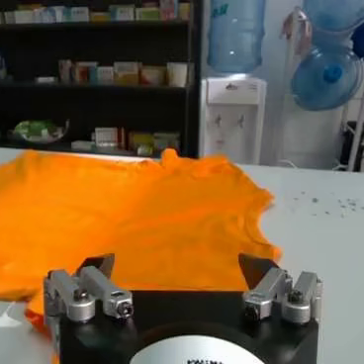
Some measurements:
Prompt: Find the real distance, not the image one, between the surface at (7, 322) and the T-shirt at (80, 223). Measure in m.
Response: 0.2 metres

Prompt: Find the real distance, not the image one, between the surface at (168, 121) and the surface at (145, 284). Measure in m.
Response: 1.7 metres

Prompt: Find the real distance, not the image one, between the surface at (184, 54) and the surface at (89, 114). Measure in m.
Response: 0.7 metres

Prompt: Find the real distance, not the image one, between the surface at (184, 60) and the surface at (82, 148). Measure in m.
Response: 0.8 metres

Prompt: How far does the T-shirt at (80, 223) lie from the point of view of this shot? Measure in m.
Response: 0.5 metres

